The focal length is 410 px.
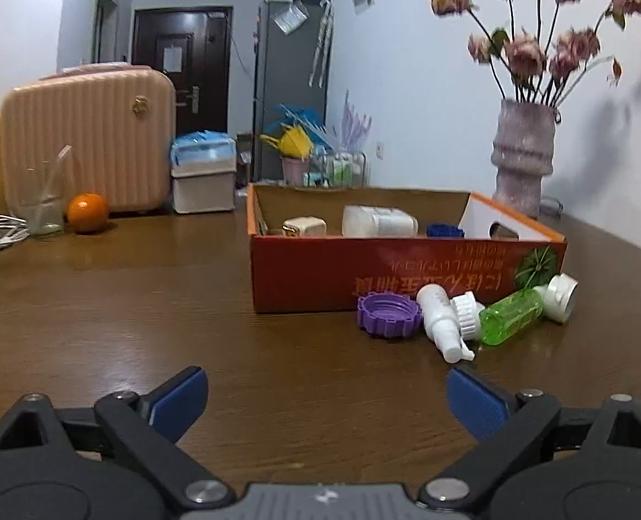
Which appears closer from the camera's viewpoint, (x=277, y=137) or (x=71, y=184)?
(x=71, y=184)

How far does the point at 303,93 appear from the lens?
3.05 meters

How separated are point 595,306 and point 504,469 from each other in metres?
0.44

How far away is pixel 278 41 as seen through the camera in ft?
9.38

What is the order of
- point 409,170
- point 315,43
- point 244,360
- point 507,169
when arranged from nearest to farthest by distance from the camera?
point 244,360, point 507,169, point 409,170, point 315,43

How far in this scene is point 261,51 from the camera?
2.86 metres

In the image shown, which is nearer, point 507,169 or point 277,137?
point 507,169

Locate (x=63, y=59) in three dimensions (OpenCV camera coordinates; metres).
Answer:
(-1.784, -1.393, 2.204)

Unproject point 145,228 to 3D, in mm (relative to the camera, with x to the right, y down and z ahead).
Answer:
(-257, -47, 566)

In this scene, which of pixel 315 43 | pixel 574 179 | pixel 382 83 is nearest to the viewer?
pixel 574 179

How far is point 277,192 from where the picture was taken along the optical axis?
21.25 inches

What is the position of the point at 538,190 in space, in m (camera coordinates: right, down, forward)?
(0.452, -0.148, 0.766)

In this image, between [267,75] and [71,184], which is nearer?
[71,184]

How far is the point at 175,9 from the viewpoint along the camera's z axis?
394.2 cm

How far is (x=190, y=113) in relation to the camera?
4.46 m

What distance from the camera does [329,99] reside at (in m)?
3.02

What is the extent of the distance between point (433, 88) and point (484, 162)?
0.48 metres

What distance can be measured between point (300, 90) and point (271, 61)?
331mm

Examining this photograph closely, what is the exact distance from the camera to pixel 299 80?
3011mm

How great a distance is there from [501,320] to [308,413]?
179mm

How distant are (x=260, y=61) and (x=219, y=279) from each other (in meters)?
2.94

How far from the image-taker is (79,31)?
2396 mm

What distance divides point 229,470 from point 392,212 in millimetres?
401
